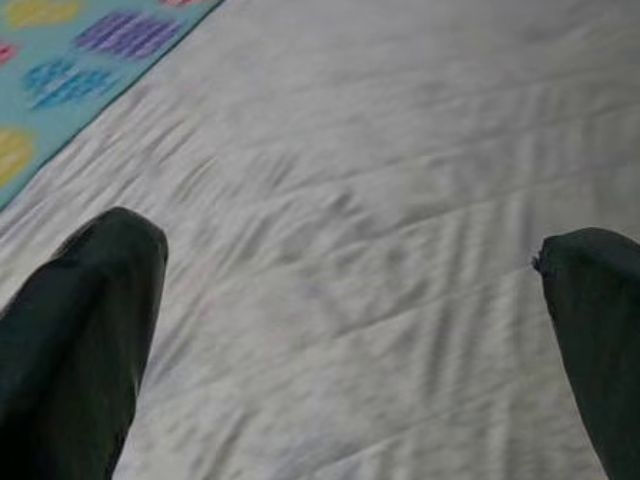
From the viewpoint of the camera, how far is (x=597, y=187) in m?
0.689

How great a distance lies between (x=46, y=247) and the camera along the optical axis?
56.5 centimetres

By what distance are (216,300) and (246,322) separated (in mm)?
37

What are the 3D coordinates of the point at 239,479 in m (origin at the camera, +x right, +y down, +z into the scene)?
(-0.058, 0.170, 0.418)

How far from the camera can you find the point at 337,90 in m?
0.804

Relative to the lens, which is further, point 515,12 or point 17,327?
point 515,12

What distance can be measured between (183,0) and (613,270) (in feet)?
3.341

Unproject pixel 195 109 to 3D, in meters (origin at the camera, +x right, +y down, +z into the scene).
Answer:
(-0.163, -0.170, 0.750)

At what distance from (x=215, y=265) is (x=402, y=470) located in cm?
25.1

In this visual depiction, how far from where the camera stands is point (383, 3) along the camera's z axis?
3.354ft

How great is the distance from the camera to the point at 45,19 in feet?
2.928

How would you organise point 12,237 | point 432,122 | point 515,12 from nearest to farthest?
point 12,237 → point 432,122 → point 515,12

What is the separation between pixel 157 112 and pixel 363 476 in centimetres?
51.7

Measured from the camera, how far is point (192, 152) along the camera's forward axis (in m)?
0.685

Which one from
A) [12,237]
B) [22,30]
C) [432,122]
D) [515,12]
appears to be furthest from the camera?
[515,12]

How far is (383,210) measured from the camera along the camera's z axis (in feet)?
2.072

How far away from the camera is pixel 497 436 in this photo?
455mm

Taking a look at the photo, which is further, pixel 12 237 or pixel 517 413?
pixel 12 237

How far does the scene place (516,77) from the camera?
865mm

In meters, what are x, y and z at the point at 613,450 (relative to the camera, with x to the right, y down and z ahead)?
(0.041, 0.029, 0.083)

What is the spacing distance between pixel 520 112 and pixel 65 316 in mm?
812

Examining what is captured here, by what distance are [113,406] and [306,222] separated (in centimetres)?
53.5

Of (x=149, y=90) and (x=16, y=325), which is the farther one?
(x=149, y=90)
